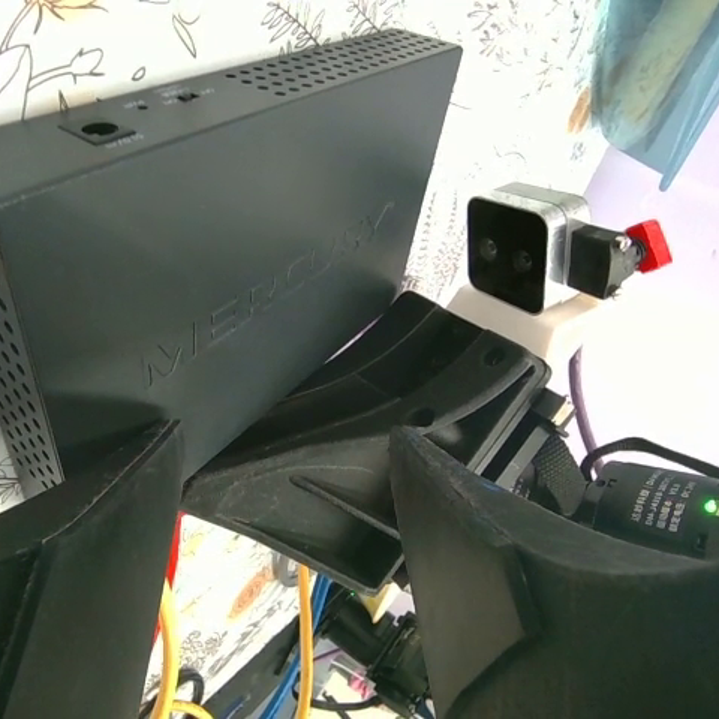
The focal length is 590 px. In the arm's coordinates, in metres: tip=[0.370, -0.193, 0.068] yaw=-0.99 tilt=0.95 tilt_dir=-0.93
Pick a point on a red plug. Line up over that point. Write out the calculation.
Red plug: at (646, 232)
Going straight down, the gripper lands at: (144, 352)
Error right in the picture ~ 0.145 m
Error up in the picture ~ 0.002 m
Picture right, in the arm's axes = (cos(yaw), sin(yaw)) = (cos(-0.99), sin(-0.99)) = (0.549, -0.836)
Picture up, in the arm's axes = (-sin(yaw), cos(yaw)) = (0.836, 0.549)
Move = error right * picture right + error up * picture up = 0.145 * (0.549, -0.836) + 0.002 * (0.836, 0.549) = (0.081, -0.120) m
Goal = tip + move = (0.370, -0.193) + (0.081, -0.120) = (0.451, -0.313) m
Length of the move = sqrt(0.081**2 + (-0.120)**2) = 0.145 m
Lined up before the move (within 0.02 m)? 0.145 >= 0.02, so no
